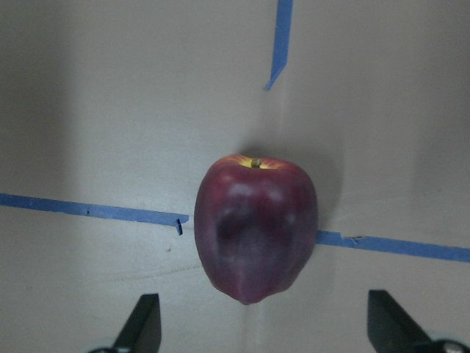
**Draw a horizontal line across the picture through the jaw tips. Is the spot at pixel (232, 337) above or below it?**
below

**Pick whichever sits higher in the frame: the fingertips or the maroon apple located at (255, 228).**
the maroon apple located at (255, 228)

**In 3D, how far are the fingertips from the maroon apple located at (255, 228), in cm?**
3.9 centimeters

